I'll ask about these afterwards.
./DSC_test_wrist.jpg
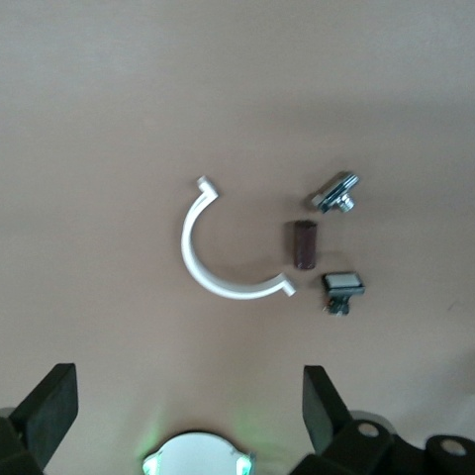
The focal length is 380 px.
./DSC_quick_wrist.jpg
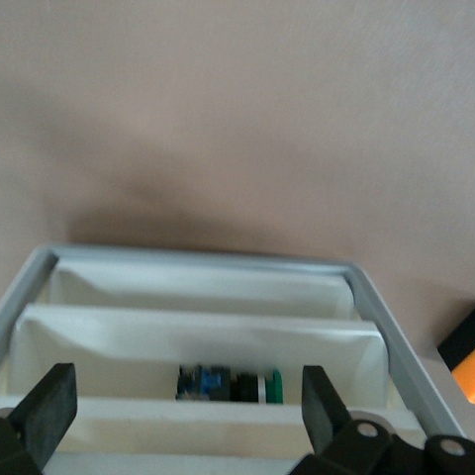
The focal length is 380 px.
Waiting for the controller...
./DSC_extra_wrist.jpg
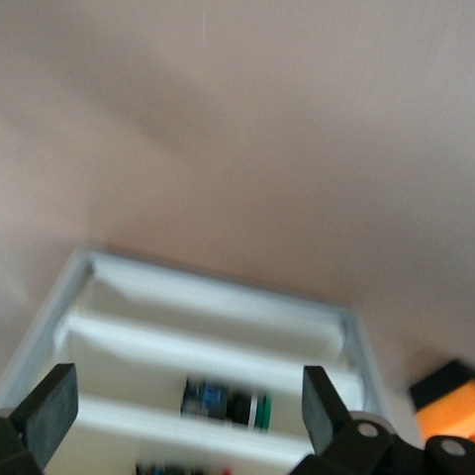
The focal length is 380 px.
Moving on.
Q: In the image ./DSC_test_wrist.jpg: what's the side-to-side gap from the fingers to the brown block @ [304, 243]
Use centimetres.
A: right by 12.5
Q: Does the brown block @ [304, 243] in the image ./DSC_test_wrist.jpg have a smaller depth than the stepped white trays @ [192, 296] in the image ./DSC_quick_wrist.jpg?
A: no
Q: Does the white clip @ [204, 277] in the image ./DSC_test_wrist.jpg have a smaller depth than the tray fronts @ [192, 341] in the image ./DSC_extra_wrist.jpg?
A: no
